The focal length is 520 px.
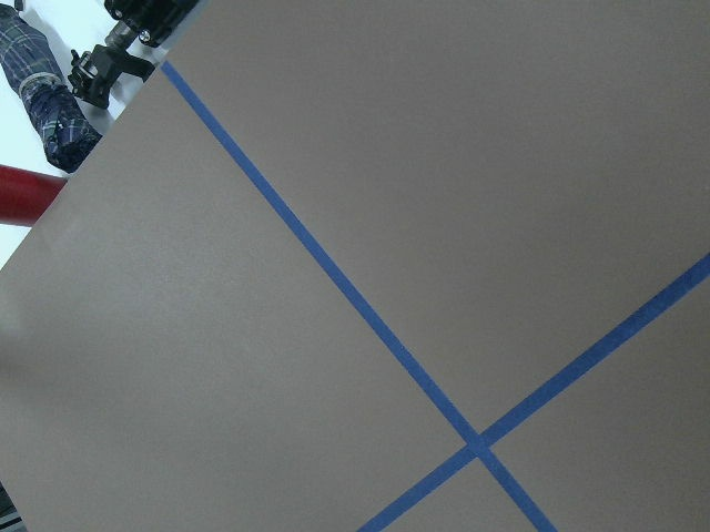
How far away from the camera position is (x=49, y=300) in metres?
0.48

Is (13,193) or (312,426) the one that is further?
(13,193)

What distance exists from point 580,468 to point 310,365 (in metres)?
0.19

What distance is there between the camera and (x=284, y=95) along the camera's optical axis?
0.40 m

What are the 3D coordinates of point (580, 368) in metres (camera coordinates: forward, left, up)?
(0.323, -0.141, -0.062)

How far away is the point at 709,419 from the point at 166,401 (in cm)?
38.9

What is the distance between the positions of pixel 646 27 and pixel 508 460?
0.28 meters

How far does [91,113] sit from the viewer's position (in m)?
0.58

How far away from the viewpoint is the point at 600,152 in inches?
12.61

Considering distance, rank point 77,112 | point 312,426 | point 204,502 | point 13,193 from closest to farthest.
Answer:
1. point 312,426
2. point 204,502
3. point 13,193
4. point 77,112

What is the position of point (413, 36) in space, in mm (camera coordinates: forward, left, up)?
(363, -41, 164)

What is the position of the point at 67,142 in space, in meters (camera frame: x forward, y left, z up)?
(0.547, 0.306, 0.135)

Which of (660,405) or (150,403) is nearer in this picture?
(660,405)

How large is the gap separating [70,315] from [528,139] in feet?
1.38

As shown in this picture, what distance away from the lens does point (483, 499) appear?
34.2 centimetres

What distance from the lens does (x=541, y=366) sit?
13.01 inches

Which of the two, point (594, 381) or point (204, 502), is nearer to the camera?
point (594, 381)

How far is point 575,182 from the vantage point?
0.33 m

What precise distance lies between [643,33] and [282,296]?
29.7cm

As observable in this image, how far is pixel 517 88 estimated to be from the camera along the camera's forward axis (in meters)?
0.34

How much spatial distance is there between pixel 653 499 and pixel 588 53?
0.905 ft

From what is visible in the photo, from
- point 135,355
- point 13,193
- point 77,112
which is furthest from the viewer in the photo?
point 77,112

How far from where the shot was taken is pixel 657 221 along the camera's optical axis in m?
0.31
